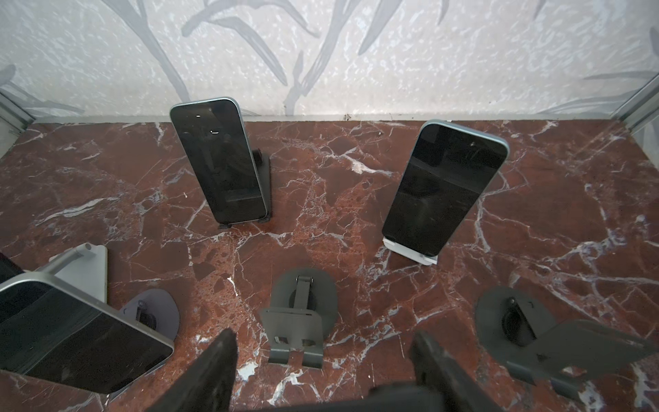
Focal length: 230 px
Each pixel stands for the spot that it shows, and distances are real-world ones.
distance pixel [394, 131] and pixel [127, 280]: 454 millimeters
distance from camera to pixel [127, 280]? 311 millimeters
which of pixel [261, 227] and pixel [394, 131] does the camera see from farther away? Pixel [394, 131]
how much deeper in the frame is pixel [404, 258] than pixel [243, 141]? 40 millimeters
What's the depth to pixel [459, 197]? 224 millimeters
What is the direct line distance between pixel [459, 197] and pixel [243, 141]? 231 millimeters
